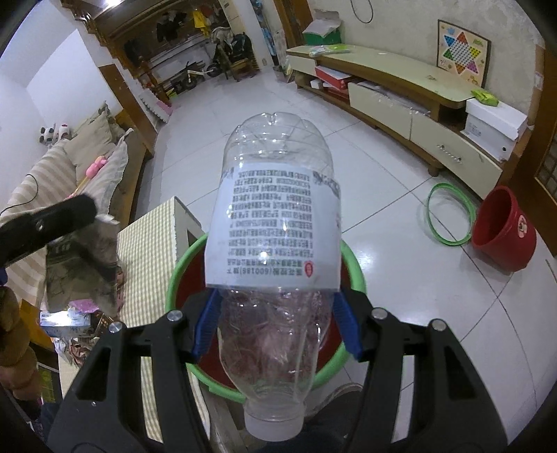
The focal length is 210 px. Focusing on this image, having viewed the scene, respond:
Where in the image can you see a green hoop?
[449, 213]

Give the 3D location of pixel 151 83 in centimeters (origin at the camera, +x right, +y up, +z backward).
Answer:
(-214.5, 230.8, -263.0)

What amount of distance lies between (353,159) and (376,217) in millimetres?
371

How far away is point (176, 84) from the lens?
3.41 metres

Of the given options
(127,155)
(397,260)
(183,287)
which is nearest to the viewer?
(183,287)

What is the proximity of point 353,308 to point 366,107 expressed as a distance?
1.24 meters

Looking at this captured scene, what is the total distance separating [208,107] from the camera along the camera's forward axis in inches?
87.16

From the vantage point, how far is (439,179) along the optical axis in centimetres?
77.2

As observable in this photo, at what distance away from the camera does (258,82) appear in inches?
89.28

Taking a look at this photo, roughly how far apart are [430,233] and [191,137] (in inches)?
75.91

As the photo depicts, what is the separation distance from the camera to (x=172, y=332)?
0.06m

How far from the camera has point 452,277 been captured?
540mm

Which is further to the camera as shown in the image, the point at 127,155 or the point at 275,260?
the point at 127,155

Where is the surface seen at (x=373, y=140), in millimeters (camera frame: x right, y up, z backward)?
(530, 435, -1046)

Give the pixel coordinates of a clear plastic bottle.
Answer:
(275, 227)

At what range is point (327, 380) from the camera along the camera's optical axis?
0.16m

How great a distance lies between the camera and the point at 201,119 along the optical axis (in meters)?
2.00

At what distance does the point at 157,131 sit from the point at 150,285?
266.8cm

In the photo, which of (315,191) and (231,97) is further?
(231,97)
